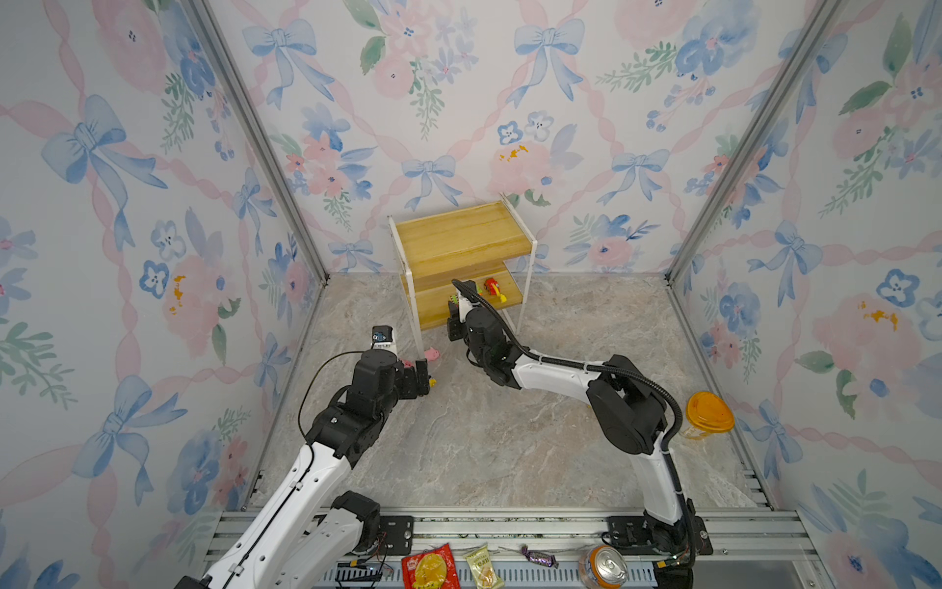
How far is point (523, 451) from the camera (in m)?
0.87
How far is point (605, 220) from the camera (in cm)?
111.1
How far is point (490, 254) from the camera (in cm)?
81.4
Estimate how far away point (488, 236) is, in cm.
85.4
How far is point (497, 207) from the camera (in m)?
0.94
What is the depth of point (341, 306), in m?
1.15
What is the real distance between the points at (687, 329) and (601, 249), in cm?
35.8
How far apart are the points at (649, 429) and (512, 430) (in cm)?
41.4
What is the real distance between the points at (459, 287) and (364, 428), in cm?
29.8
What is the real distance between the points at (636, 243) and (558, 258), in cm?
24.7
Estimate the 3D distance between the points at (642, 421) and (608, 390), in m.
0.07
